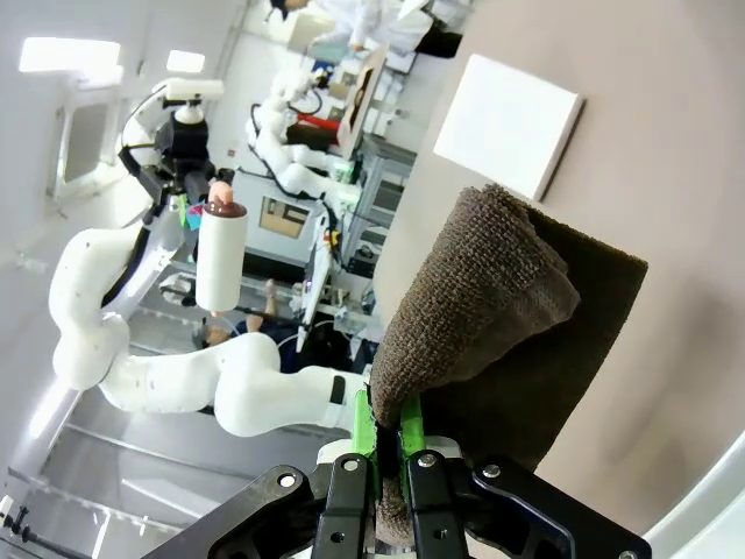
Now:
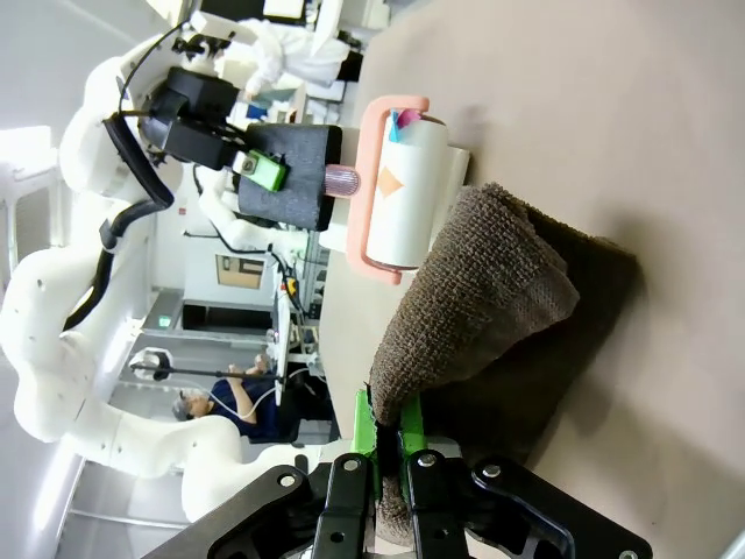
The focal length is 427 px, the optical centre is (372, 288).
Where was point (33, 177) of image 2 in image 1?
[94, 90]
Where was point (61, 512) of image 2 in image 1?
[56, 426]
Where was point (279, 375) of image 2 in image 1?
[306, 322]
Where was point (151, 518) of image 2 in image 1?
[144, 446]
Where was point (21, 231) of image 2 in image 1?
[73, 141]
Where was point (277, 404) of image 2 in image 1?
[297, 351]
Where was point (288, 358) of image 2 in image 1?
[317, 307]
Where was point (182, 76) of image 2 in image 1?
out of view
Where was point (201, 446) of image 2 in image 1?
[244, 354]
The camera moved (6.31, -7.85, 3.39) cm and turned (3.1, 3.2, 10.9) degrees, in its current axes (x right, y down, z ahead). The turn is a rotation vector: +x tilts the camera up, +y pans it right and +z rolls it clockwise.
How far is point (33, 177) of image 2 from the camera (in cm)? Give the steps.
Match in image 1: (94, 90)
Lens distortion: too large to triangulate
Estimated depth: about 206.8 cm
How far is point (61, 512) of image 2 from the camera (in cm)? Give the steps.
Match in image 1: (56, 426)
Lens distortion: too large to triangulate
Estimated depth: about 222.9 cm
